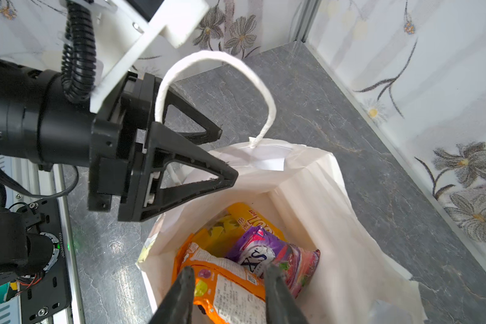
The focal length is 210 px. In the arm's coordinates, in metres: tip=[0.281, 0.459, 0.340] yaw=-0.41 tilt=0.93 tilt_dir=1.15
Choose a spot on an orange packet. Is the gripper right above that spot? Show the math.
Orange packet: pixel (231, 297)
Where the gripper would land: (223, 274)
Gap right in the picture ≈ 0.007 m
Gap up in the picture ≈ -0.017 m
Picture right, in the arm's axes = (cos(yaw), sin(yaw)) = (cos(-0.41), sin(-0.41)) = (0.917, -0.399)
Picture up, in the arm's axes = (-sin(yaw), cos(yaw)) = (0.399, 0.917)
Move = gap right · picture right + gap up · picture up = 0.007 · (0.917, -0.399) + (-0.017) · (0.399, 0.917) = (0.000, -0.018) m
Goal = tip + move = (0.281, 0.459) + (0.000, -0.018) = (0.281, 0.441) m
Length of the move = √(0.000² + (-0.018)²) = 0.018 m
Lined up (within 0.02 m)? 0.018 < 0.02, so yes
